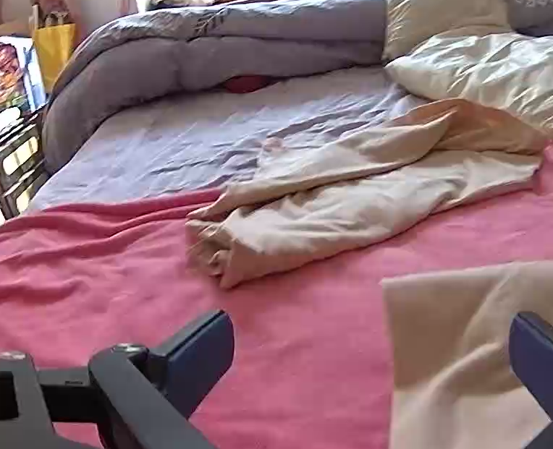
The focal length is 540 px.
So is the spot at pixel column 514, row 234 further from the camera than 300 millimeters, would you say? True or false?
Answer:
true
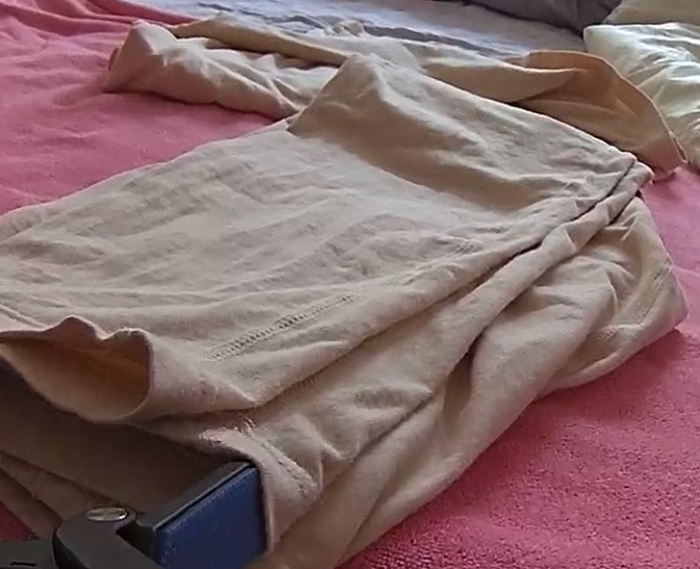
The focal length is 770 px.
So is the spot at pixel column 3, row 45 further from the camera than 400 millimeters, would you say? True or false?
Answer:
true
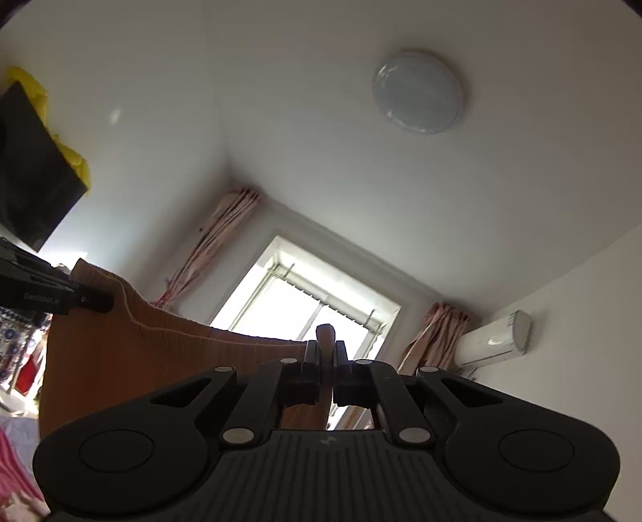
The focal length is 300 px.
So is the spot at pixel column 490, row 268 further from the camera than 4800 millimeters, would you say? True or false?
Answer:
false
